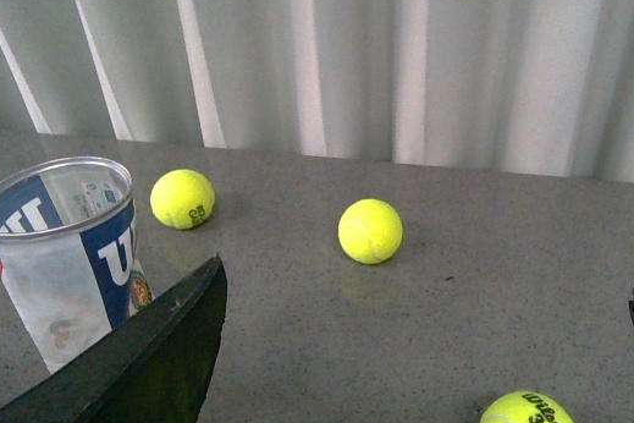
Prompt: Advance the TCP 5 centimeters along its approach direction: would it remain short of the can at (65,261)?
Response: Yep

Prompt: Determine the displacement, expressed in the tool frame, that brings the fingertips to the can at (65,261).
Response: 17.0 centimeters to the left, then 9.6 centimeters down, then 11.3 centimeters forward

